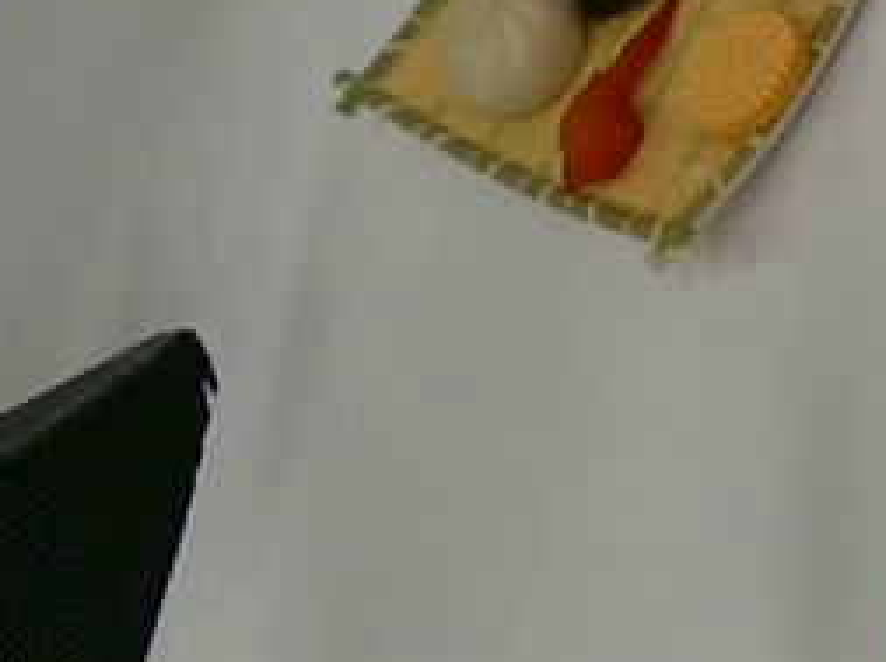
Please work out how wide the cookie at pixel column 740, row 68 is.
4.8 centimeters.
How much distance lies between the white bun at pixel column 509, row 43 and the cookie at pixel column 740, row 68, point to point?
10.0 centimeters.
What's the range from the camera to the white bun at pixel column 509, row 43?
51.7 centimeters.
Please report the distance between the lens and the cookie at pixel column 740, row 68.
46.2 centimeters.
